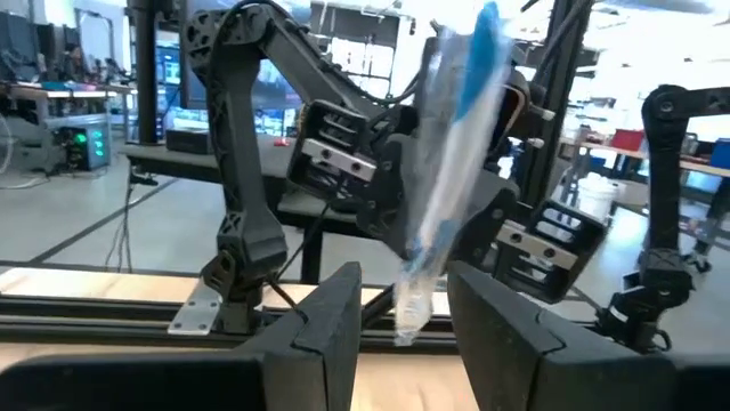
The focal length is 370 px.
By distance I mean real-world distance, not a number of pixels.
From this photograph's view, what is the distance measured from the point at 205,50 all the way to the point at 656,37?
16.797ft

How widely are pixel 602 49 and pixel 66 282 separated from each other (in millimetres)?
5225

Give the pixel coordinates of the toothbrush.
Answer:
(449, 148)

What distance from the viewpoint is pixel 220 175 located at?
17.76 inches

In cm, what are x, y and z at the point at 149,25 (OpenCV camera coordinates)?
(-52.6, -44.2, 88.1)

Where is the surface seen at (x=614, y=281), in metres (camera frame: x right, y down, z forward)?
(1.960, 0.576, 2.914)

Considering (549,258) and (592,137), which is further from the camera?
(592,137)

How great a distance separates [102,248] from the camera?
8.103ft

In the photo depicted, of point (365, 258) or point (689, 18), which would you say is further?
point (689, 18)

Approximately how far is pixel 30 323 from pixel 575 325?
1.990ft

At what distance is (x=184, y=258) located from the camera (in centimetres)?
245.4

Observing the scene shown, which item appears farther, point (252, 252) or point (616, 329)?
point (616, 329)

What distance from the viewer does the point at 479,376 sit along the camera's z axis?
3.29 inches

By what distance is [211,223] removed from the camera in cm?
310.5

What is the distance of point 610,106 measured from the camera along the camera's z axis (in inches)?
166.38

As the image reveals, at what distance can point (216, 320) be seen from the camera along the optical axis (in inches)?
19.44

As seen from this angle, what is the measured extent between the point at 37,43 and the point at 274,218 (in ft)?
16.885

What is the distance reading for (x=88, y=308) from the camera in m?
0.491
